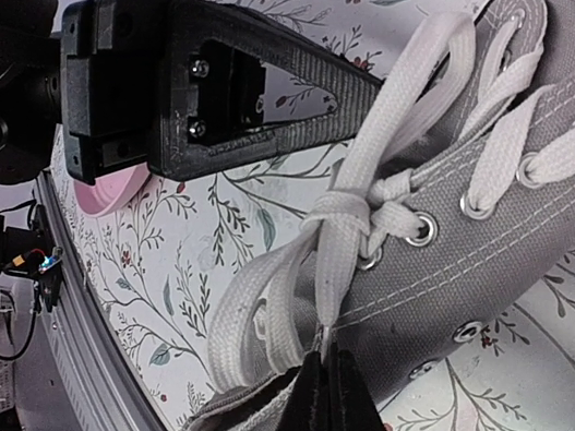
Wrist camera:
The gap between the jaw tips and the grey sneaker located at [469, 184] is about 0.061 m.
